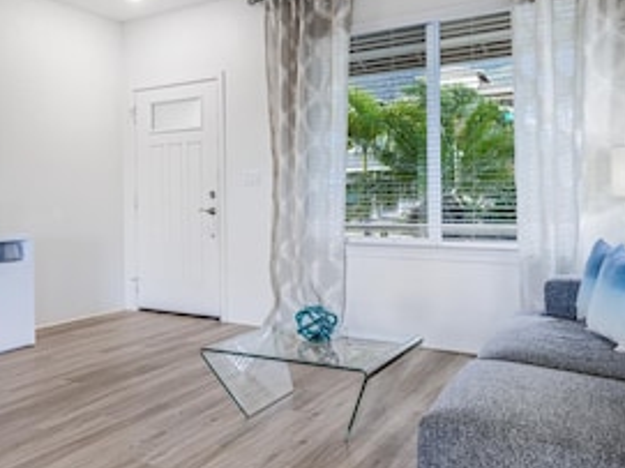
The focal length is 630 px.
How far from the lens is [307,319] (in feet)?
10.4

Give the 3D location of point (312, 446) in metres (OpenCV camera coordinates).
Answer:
(-0.03, 0.90, 2.81)

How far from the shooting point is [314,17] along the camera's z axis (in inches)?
188

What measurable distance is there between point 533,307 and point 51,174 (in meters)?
3.64

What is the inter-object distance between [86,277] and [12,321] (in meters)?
1.21

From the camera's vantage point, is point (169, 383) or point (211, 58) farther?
point (211, 58)

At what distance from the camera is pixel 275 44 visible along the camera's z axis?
16.0ft

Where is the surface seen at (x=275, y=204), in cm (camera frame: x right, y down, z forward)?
(-32, -24, 494)

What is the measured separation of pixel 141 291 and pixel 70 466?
3398 millimetres

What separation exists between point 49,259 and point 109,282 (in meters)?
0.75

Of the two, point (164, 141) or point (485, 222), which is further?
point (164, 141)

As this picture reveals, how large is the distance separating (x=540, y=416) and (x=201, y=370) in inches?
89.3

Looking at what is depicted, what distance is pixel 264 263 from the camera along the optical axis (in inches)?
204

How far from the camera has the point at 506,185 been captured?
4454mm

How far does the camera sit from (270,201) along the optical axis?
16.8 ft

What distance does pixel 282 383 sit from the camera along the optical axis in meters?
3.60

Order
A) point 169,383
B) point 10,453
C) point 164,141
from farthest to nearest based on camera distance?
point 164,141 > point 169,383 > point 10,453

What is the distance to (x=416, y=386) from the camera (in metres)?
3.78

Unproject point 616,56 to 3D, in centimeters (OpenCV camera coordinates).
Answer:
(169, -104, 403)

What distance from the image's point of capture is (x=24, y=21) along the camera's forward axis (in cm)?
460

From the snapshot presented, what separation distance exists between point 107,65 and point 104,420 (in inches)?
143

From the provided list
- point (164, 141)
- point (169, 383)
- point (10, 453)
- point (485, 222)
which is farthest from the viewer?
point (164, 141)

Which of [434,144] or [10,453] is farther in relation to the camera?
[434,144]
